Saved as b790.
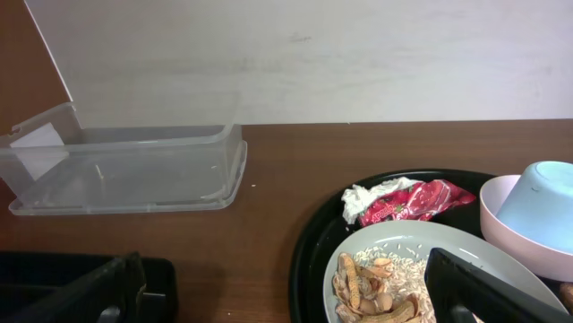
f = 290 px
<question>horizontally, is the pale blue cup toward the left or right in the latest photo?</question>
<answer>Right</answer>
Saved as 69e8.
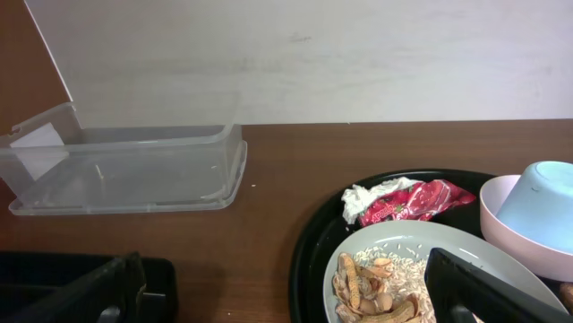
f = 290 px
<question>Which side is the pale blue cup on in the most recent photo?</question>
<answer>Right</answer>
